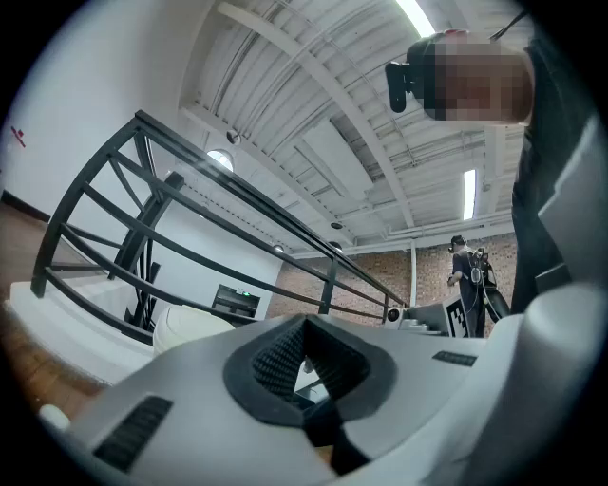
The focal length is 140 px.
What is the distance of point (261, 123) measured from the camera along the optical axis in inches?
90.94

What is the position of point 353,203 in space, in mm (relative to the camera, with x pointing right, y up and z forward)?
(1311, 996, 3592)

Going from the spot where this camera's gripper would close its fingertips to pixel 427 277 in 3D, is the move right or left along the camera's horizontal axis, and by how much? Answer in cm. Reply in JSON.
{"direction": "right", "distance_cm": 298.9}

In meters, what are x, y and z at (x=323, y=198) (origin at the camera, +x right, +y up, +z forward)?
(0.529, 1.161, 3.796)

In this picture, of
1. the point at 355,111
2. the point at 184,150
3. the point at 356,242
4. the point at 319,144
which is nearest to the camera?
the point at 184,150

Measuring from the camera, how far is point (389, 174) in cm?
226.8

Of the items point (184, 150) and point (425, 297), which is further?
point (425, 297)

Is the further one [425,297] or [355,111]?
[425,297]

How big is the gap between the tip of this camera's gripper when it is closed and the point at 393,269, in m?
4.285

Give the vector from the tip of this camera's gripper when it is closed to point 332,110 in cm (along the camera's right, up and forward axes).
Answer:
(46.7, 220.8, 173.5)

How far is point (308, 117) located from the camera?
2068 millimetres

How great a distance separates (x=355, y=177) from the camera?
2524 mm

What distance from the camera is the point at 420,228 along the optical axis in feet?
9.646

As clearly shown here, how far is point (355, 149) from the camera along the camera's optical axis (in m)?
2.389

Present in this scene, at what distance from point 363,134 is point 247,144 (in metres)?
2.366

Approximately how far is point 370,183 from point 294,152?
5.649ft

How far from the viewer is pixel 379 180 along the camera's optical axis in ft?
8.903

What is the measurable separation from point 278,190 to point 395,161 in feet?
9.833

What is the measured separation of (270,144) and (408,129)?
269.4 centimetres

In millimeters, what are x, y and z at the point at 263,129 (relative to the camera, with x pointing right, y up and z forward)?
(-824, 2287, 2432)

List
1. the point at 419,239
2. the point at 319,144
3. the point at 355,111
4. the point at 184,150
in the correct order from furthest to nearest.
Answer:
the point at 419,239 → the point at 319,144 → the point at 355,111 → the point at 184,150

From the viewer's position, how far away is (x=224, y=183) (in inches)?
24.84

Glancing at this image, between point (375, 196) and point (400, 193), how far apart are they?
0.649 m

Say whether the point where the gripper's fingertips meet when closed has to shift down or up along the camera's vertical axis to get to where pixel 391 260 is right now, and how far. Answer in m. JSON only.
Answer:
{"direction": "down", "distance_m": 0.496}

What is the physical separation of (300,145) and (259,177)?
1761 mm

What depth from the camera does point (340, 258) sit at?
1.187 m
